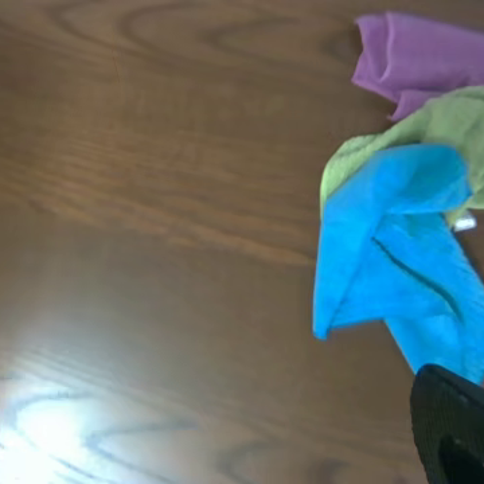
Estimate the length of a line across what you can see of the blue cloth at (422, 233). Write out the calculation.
Real size ≈ 21.3 cm
Opposite edges: (408, 362), (432, 144)
Apparent size = √((432 − 408)² + (362 − 144)²) = 219 px
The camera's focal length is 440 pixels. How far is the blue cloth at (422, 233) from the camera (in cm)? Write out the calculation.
Depth = focal length × real size / apparent size = 440 × 21.3 / 219 = 42.8 cm
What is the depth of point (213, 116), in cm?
49.7
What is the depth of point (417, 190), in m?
0.401
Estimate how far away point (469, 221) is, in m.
0.445
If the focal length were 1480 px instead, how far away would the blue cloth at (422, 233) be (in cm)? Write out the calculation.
Depth = focal length × real size / apparent size = 1480 × 21.3 / 219 = 143.9 cm
